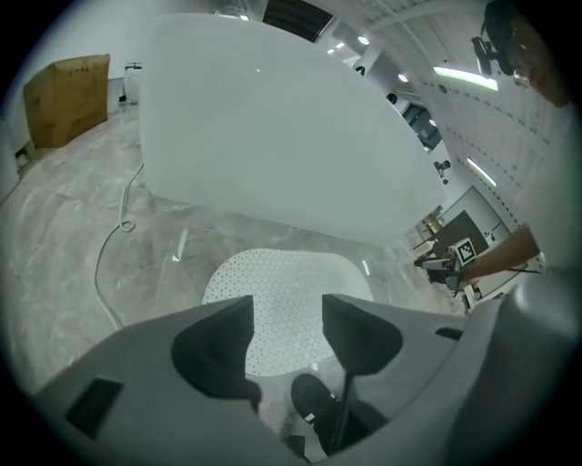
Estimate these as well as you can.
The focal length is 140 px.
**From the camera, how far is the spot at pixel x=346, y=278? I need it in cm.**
Relative to the camera, the spot at pixel x=346, y=278 sits at a depth of 58.0 centimetres.

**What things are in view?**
In view are a large pale panel, a white perforated piece, a cardboard box, a white cord, dark gripper fingers, a black shoe, ceiling lights and part of a person.

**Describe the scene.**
A wide fisheye view shows a room with a shiny, mottled grey floor and a large pale panel standing across the middle. Two dark gripper fingers reach in from the bottom, above a white perforated piece with rounded corners. A person is partly visible on the right, and a brown cardboard box sits at the upper left.

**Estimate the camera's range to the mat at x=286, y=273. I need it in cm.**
Measured from the camera, the mat at x=286, y=273 is 46.6 centimetres away.

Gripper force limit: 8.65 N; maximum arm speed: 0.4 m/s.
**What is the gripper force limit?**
The gripper force limit is 8.65 N.

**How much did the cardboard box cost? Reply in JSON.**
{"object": "cardboard box", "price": null, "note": "can't tell the price from a photo"}

